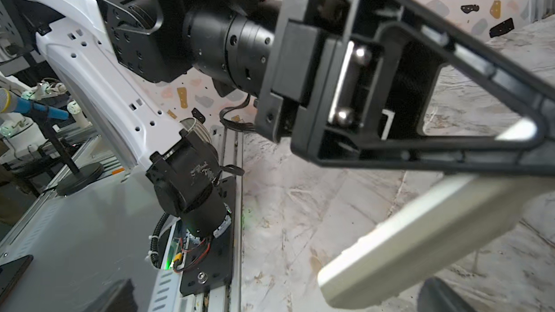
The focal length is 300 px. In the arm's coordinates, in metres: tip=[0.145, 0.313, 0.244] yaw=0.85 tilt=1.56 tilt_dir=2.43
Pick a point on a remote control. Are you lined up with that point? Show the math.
Remote control: at (436, 219)
Where the gripper would land if it went straight down: below the image
Error right in the image ≈ 0.058 m
Error up in the image ≈ 0.018 m
Image right, in the arm's axes = (cos(yaw), sin(yaw)) = (cos(0.85), sin(0.85)) = (0.660, 0.751)
Image up, in the arm's axes = (-sin(yaw), cos(yaw)) = (-0.751, 0.660)
Move = error right · image right + error up · image up = 0.058 · (0.660, 0.751) + 0.018 · (-0.751, 0.660) = (0.025, 0.055) m
New position = tip + move = (0.145, 0.313) + (0.025, 0.055) = (0.170, 0.368) m
Length of the move = √(0.025² + 0.055²) = 0.060 m
Lined up (within 0.02 m)? 0.060 ≥ 0.02, so no
